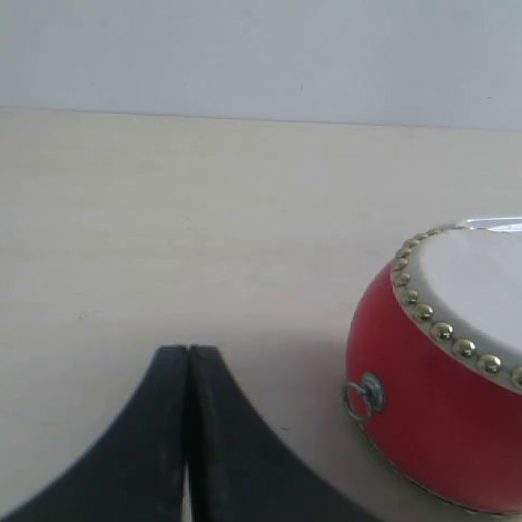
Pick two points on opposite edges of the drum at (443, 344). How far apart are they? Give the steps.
Actual span ≈ 14.0 cm
Edges: (443, 226), (443, 499)
Span in the image = 499 − 226 = 273 px
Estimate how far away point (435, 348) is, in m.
0.240
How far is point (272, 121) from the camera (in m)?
0.685
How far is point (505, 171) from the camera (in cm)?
62.3
